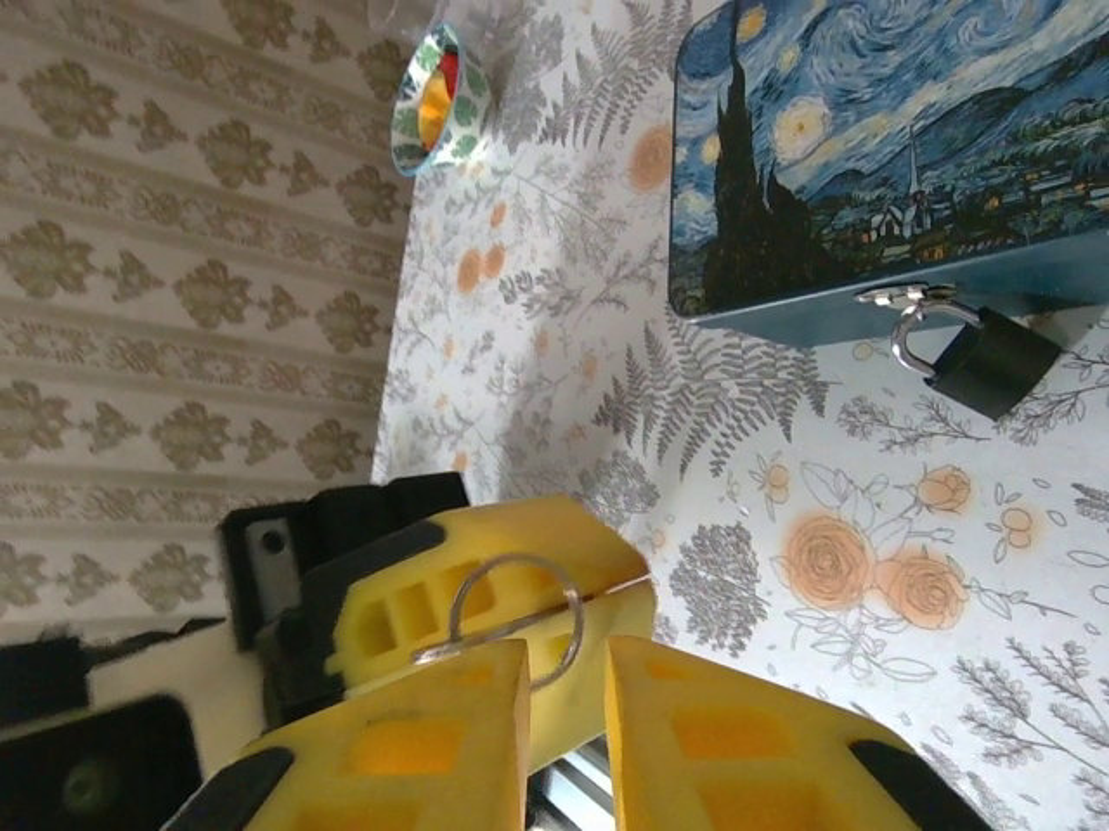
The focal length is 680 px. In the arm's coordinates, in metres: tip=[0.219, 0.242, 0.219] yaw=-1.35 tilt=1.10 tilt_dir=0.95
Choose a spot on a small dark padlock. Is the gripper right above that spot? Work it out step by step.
Small dark padlock: at (981, 359)
Going straight down, the gripper lands at: (1085, 629)
Offset right in the image: about -0.005 m
Offset up in the image: about 0.087 m
Image right, in the arm's axes = (cos(yaw), sin(yaw)) = (cos(-1.35), sin(-1.35)) = (0.219, -0.976)
Image up, in the arm's axes = (-sin(yaw), cos(yaw)) = (0.976, 0.219)
Move = offset right * image right + offset up * image up = -0.005 * (0.219, -0.976) + 0.087 * (0.976, 0.219) = (0.084, 0.024) m
New position = tip + move = (0.219, 0.242) + (0.084, 0.024) = (0.303, 0.266) m
Distance to move = sqrt(0.084^2 + 0.024^2) = 0.087 m
Lined up (within 0.02 m)? 0.087 >= 0.02, so no
